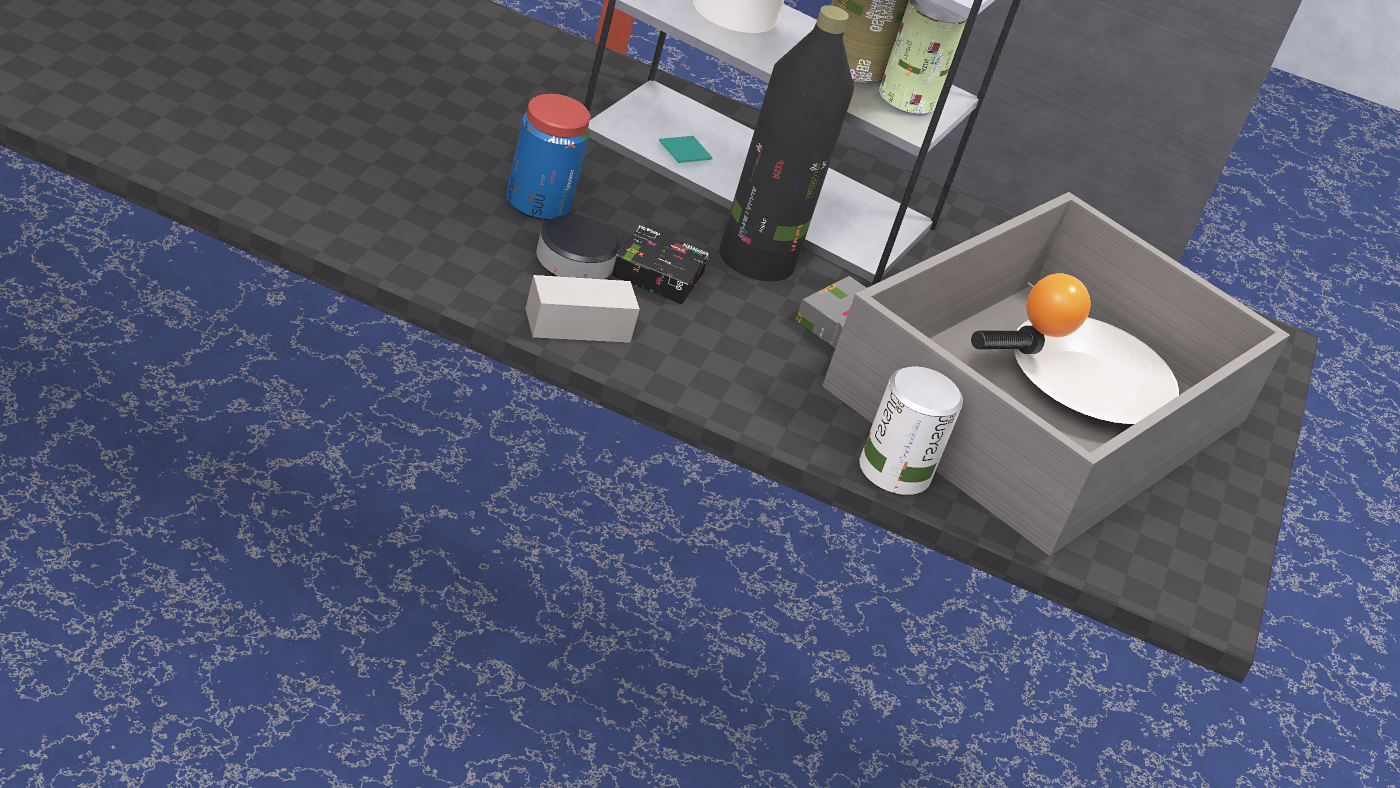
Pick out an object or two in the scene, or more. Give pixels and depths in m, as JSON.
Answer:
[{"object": "tile", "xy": [685, 149], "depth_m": 2.380}, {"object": "block", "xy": [581, 309], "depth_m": 2.037}]

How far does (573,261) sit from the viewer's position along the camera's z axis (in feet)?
6.948

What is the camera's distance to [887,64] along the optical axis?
222.4 cm

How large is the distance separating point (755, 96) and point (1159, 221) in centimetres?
87.0

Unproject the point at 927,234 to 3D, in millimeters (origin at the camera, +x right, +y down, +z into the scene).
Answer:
(268, -188, 2390)

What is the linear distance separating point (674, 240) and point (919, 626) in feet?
3.458

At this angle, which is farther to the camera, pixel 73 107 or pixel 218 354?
pixel 218 354

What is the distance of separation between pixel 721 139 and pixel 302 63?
0.498 m

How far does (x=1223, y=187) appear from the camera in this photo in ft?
14.401

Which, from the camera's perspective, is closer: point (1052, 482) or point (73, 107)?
point (1052, 482)

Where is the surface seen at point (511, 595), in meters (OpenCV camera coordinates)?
(-0.268, 0.287, 2.885)

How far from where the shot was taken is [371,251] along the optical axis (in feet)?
6.873

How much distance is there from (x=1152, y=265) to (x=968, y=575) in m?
1.014

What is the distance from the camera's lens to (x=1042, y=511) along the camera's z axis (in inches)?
77.24

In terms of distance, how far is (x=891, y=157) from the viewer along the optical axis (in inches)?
159.49

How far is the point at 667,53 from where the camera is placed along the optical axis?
4254 mm

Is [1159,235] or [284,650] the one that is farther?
[1159,235]

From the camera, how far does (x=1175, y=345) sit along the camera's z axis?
89.01 inches
